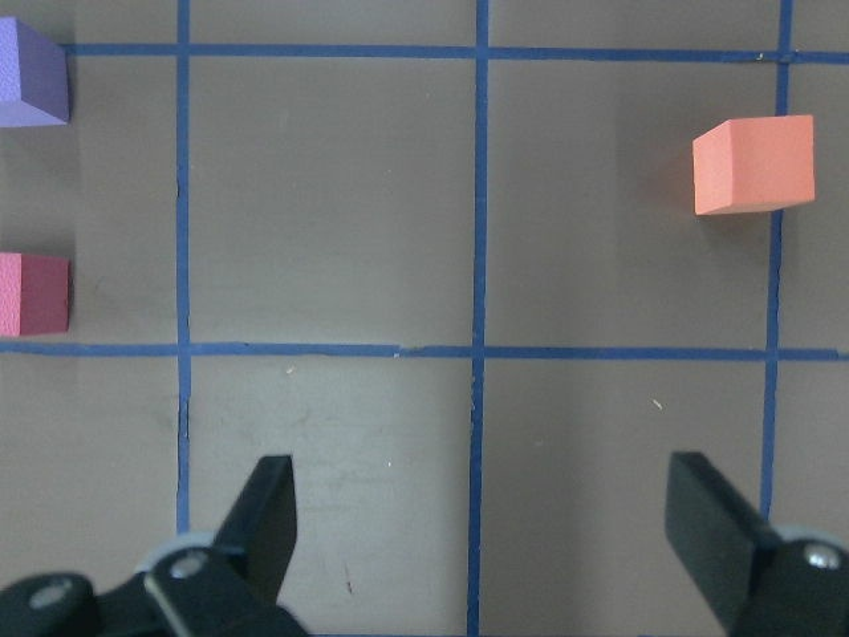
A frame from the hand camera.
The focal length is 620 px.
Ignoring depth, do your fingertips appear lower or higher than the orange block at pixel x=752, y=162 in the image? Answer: Lower
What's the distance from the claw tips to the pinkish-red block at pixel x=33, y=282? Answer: 17.3 inches
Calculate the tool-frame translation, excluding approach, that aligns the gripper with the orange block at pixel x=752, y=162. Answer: Right 8.1 inches / up 3.4 inches
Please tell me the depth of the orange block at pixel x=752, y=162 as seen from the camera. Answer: 17.3 inches
